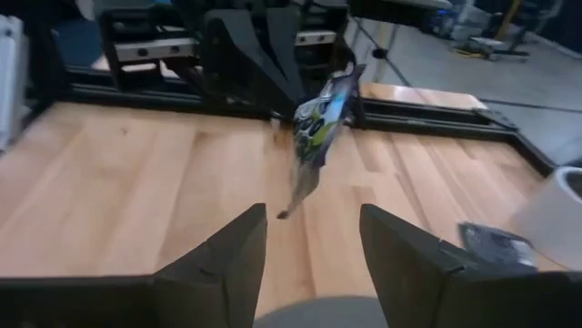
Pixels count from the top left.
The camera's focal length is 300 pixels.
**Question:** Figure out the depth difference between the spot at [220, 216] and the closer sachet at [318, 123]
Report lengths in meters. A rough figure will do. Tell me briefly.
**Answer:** Just about 0.17m.

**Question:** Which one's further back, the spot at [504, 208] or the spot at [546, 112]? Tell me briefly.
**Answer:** The spot at [546, 112] is further.

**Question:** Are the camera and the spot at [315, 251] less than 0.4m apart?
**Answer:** Yes.

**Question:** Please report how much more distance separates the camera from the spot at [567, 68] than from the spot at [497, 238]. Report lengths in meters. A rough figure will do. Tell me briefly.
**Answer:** Approximately 3.81m.

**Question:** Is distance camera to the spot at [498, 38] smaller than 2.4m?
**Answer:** No.

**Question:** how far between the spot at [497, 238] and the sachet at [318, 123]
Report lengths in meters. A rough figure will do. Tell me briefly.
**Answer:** It's about 0.31m.

